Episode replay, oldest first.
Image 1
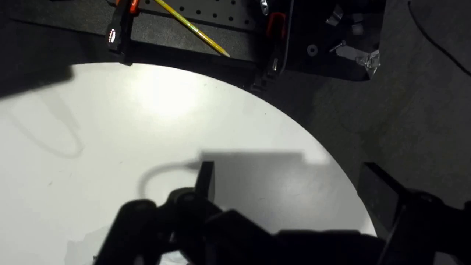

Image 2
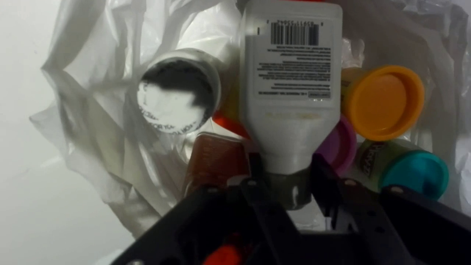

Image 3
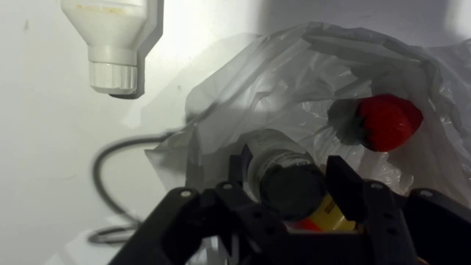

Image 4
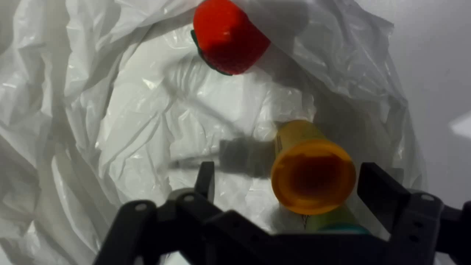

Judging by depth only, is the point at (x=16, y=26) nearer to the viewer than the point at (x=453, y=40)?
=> yes
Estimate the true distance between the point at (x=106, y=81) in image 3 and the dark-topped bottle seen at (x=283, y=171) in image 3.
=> ~134mm
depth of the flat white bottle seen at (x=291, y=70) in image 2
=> ~136mm
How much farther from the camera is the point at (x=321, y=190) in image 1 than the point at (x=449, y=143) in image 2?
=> 318mm
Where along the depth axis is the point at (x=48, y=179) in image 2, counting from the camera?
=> ~243mm
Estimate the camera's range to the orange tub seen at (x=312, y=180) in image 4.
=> ~173mm
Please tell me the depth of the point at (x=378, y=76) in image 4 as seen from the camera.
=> ~136mm
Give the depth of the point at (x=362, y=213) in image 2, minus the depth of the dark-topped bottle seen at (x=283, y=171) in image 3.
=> -55mm
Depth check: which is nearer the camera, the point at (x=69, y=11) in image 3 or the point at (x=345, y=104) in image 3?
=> the point at (x=69, y=11) in image 3
